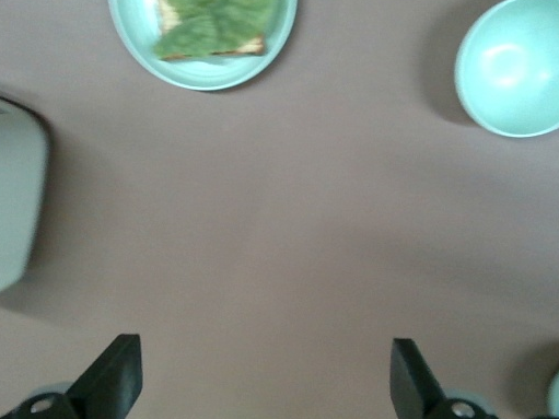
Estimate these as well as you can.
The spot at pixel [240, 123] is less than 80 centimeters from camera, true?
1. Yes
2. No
1. Yes
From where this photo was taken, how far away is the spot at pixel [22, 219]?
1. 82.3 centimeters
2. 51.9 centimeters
2. 51.9 centimeters
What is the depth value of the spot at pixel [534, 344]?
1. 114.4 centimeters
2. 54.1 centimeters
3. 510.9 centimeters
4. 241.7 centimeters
2. 54.1 centimeters
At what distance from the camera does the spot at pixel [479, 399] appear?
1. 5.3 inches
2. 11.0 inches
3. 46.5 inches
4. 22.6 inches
4. 22.6 inches
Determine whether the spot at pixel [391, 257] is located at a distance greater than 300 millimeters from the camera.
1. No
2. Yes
2. Yes
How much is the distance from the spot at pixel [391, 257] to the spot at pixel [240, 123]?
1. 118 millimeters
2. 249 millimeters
2. 249 millimeters
